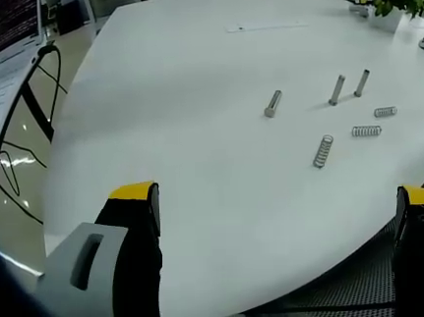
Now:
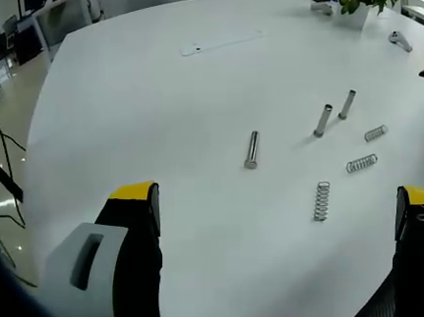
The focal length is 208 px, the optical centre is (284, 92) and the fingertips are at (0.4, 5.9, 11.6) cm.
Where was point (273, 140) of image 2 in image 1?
[292, 100]
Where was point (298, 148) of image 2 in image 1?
[312, 110]
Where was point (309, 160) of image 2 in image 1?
[320, 120]
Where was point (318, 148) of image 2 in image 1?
[330, 112]
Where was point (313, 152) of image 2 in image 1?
[325, 114]
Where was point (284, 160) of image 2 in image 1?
[298, 116]
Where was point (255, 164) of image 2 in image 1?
[273, 113]
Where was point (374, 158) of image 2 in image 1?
[378, 129]
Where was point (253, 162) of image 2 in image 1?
[272, 111]
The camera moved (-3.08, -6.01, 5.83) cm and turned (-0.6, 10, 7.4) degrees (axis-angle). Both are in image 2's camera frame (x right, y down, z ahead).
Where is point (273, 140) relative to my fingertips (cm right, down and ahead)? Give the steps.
Same point in image 1: (292, 100)
Lens distortion: small
Corrected for the turn = (292, 100) rotated by (0.6, -10, -7.4) degrees = (256, 99)
Shift in y = 99 − 140 = -41 px
Pixels from centre = 99 − 92 = 7 px
Depth = (focal length × move down − pixels from centre × move ahead) / shift = (208 × (-6.01) − 7 × 5.83) / (-41) = (-1250.08 − 40.81) / (-41) = -1290.89 / (-41) = 31.5 cm
Right of the camera = (x − centre x) × depth / focal length = (273 − 284) × 31.5 / 208 = -1.7 cm
Down from the camera = (y − centre y) × depth / focal length = (140 − 92) × 31.5 / 208 = 7.3 cm
Offset = (right, down, depth) − fingertips = (-1.7, 7.3, 31.5) − (0.4, 5.9, 11.6) = (-2.1, 1.4, 19.9) cm
Is that point where the fingertips would close? no
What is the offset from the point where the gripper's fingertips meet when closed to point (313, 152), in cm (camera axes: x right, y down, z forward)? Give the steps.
Same point in image 1: (325, 114)
Lens distortion: small
Corrected for the turn = (325, 114) rotated by (0.6, -10, -7.4) degrees = (291, 108)
Shift in y = 108 − 152 = -44 px
Pixels from centre = 108 − 92 = 16 px
Depth = (focal length × move down − pixels from centre × move ahead) / shift = (208 × (-6.01) − 16 × 5.83) / (-44) = (-1250.08 − 93.28) / (-44) = -1343.36 / (-44) = 30.5 cm
Right of the camera ≈ 4.4 cm
Down from the camera ≈ 9.2 cm
Offset = (right, down, depth) − fingertips = (4.4, 9.2, 30.5) − (0.4, 5.9, 11.6) = (4.0, 3.3, 18.9) cm
Is that point where the fingertips would close? no
